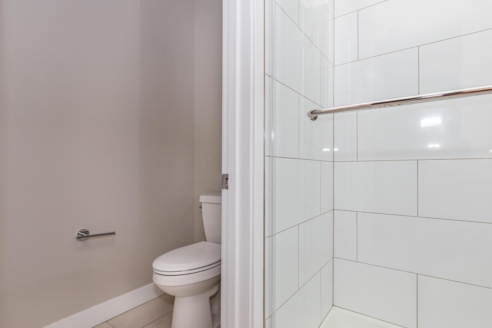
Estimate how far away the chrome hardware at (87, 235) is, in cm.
138.7
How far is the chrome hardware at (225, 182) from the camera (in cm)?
82.5
